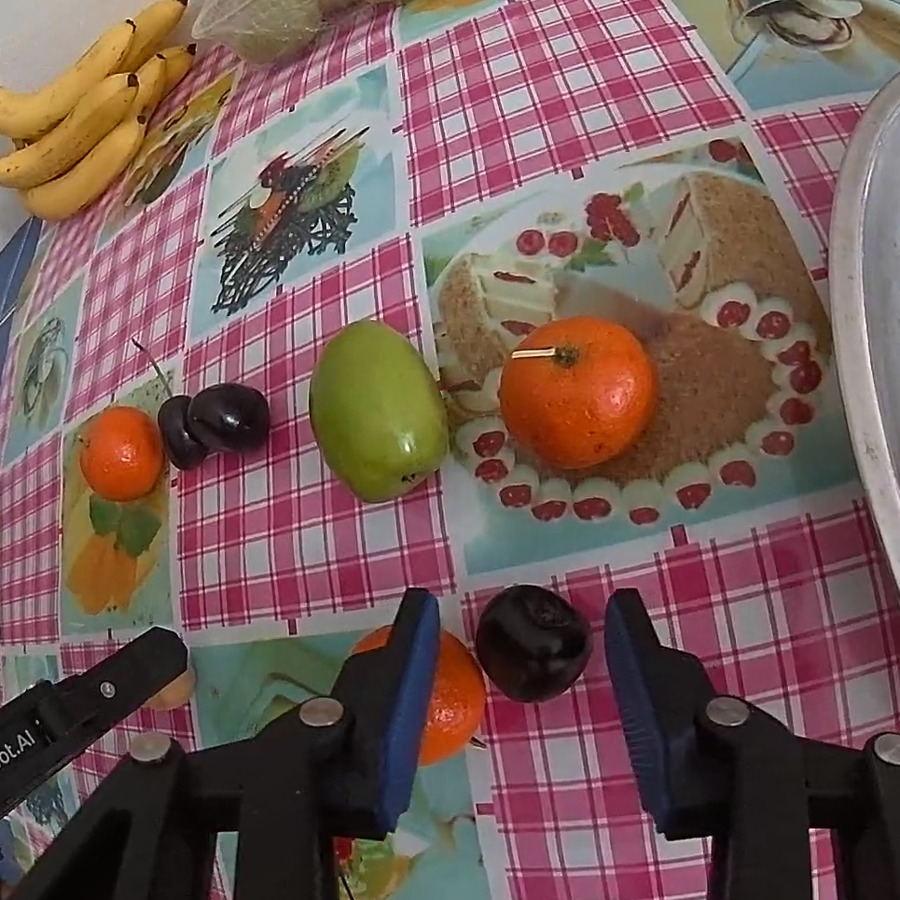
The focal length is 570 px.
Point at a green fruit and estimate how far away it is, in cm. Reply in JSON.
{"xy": [376, 404], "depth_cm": 13.9}
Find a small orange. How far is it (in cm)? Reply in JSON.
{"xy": [122, 459], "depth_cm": 18.9}
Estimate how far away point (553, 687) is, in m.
0.122
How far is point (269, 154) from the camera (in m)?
0.237
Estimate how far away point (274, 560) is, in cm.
17.8
